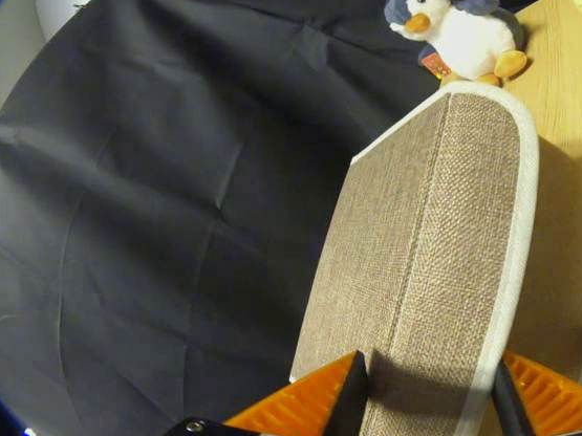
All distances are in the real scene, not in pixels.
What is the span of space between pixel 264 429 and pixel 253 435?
1.1 cm

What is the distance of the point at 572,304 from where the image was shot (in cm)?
14.9

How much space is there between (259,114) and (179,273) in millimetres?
511

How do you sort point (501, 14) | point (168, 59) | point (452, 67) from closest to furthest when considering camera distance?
point (501, 14)
point (452, 67)
point (168, 59)

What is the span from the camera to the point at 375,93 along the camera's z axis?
90.7cm

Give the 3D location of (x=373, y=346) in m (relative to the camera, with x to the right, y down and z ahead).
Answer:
(0.035, 0.069, 0.149)

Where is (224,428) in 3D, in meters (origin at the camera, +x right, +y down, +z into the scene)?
(-0.027, 0.068, 0.084)

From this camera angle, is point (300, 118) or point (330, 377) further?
point (300, 118)

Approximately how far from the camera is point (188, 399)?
2.514ft

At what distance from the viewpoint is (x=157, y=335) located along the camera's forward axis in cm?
78.9

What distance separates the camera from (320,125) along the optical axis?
94.6cm

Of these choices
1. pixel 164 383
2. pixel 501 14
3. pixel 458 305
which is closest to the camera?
pixel 458 305

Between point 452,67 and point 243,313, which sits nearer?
point 452,67

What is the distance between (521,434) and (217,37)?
1.13 m

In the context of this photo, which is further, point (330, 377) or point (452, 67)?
point (452, 67)

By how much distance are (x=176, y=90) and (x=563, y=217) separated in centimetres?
99.9

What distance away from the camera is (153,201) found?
85.4cm

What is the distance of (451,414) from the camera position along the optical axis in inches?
4.16

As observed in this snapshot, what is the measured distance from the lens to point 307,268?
868 mm

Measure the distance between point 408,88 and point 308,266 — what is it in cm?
63.3

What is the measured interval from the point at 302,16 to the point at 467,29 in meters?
0.64

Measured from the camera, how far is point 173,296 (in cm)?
81.6

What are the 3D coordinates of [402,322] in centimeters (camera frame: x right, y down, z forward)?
(4.4, 5.1, 13.3)
